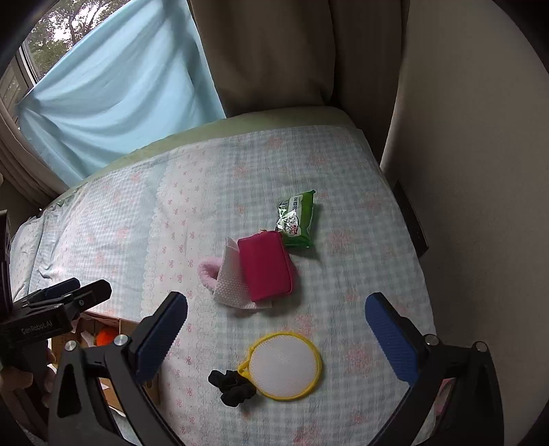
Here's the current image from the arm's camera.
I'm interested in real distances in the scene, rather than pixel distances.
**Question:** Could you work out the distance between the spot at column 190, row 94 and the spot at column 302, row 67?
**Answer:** around 51.3 centimetres

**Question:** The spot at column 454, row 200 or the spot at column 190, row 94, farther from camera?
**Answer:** the spot at column 190, row 94

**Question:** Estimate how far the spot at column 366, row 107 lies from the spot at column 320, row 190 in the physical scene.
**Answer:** around 39.7 centimetres

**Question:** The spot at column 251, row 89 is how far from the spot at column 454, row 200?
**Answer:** around 63.9 centimetres

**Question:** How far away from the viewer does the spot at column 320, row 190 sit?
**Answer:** around 40.8 centimetres

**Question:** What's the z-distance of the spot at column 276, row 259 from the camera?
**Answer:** around 30.8 centimetres

